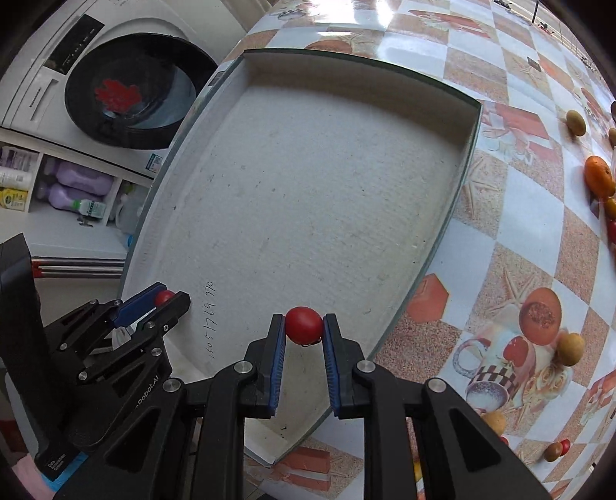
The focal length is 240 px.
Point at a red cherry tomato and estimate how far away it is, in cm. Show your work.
Position in the image: (302, 322)
Edge pixels: (303, 306), (303, 345)
Apparent size = 345 - 306 = 39 px
Physical size: about 2.0 cm
Distance from the camera = focal length * physical size / apparent size = 240 * 2.0 / 39 = 12.3 cm
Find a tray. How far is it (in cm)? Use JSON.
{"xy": [311, 181], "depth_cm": 15.7}
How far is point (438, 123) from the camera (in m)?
0.131
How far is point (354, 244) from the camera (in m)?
0.147
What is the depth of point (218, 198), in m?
0.182
